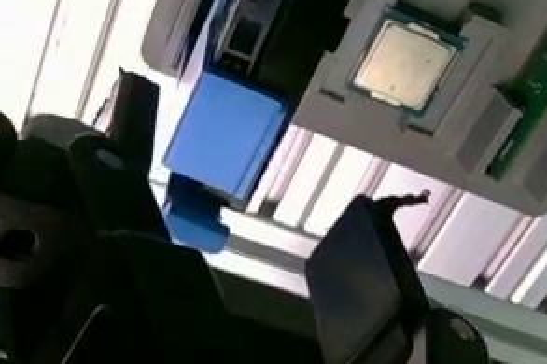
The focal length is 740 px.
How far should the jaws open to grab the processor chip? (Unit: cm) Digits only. 3
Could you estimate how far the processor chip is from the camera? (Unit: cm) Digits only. 30
